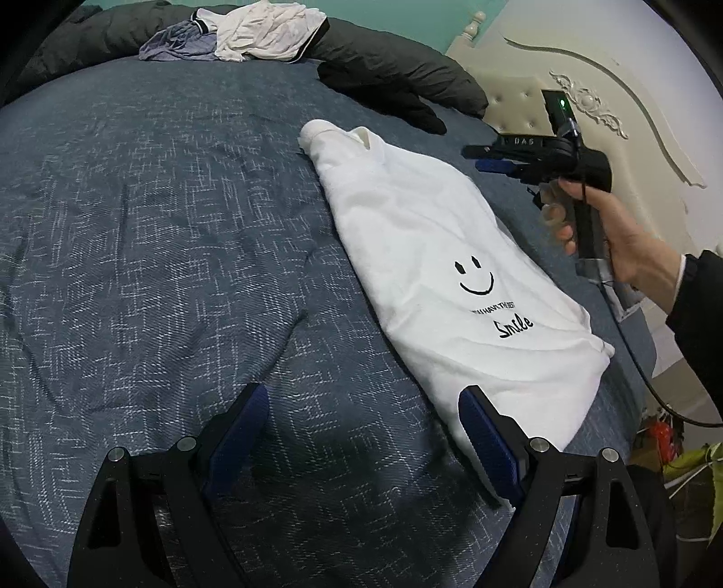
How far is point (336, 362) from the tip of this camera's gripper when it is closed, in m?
0.022

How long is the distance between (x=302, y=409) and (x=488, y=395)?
0.317ft

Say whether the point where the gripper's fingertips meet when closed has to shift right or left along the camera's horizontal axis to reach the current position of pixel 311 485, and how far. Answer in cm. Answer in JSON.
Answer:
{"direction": "left", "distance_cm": 2.1}

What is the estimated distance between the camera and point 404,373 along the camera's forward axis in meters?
0.162

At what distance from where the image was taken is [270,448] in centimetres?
10.8

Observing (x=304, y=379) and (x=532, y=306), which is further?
(x=532, y=306)

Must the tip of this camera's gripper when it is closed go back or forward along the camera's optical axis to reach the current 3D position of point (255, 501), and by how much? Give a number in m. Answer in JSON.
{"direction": "back", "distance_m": 0.041}

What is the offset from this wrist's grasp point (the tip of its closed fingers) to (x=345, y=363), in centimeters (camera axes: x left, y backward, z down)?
(0.8, -1.9, -0.6)

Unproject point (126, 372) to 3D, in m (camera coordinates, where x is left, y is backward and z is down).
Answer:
(0.107, -0.092, 0.028)

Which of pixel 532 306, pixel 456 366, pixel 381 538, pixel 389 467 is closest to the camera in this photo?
pixel 381 538

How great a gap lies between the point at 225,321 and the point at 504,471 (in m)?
0.137

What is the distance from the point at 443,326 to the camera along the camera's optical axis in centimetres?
16.4

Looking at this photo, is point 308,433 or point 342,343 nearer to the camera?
point 308,433

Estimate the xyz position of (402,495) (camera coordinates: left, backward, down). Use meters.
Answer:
(-0.020, -0.113, 0.089)

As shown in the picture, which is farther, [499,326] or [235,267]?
[499,326]

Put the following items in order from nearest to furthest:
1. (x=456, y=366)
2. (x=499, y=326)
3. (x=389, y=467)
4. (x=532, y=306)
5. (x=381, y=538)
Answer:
1. (x=381, y=538)
2. (x=389, y=467)
3. (x=456, y=366)
4. (x=499, y=326)
5. (x=532, y=306)

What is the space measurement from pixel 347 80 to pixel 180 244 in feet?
1.683

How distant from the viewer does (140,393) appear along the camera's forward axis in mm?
92

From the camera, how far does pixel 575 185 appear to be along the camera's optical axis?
0.212 m

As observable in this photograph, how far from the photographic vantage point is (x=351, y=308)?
173 mm

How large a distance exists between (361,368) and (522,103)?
1.158 meters

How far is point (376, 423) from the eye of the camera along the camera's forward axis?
13.4cm

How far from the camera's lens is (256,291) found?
145 millimetres

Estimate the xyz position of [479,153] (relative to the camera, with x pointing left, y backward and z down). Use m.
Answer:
(-0.153, -0.298, -0.203)

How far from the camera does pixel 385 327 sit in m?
0.170

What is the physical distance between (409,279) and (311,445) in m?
0.120

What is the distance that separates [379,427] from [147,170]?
0.234m
